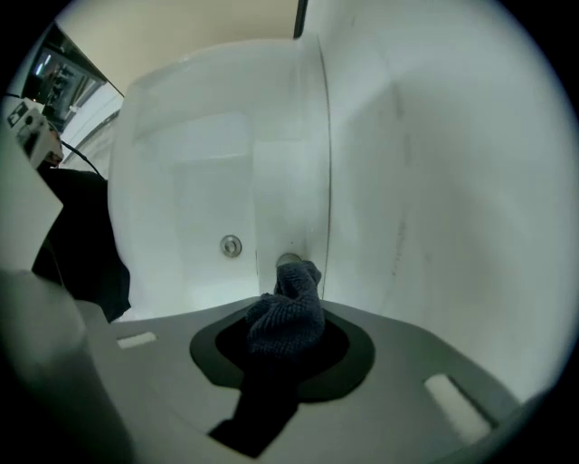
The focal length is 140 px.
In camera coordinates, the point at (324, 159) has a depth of 7.9 inches.
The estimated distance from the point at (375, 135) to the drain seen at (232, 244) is 15.1 inches.
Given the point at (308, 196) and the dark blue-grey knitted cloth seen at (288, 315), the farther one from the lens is the point at (308, 196).
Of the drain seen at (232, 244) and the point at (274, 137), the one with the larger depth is the drain seen at (232, 244).
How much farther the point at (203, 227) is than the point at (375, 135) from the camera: 10.1 inches.
